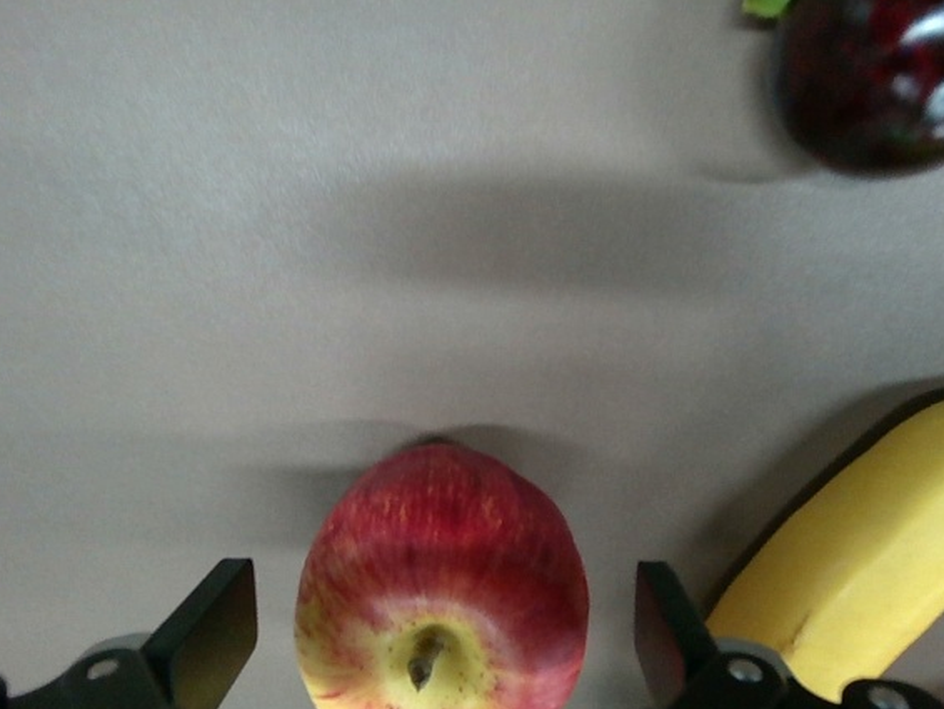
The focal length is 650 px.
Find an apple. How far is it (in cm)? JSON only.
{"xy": [442, 599], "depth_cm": 13.6}
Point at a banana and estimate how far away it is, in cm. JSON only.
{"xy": [879, 568], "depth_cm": 16.8}
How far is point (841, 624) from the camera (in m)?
0.169
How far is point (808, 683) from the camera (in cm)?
17.3
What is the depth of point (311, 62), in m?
0.172
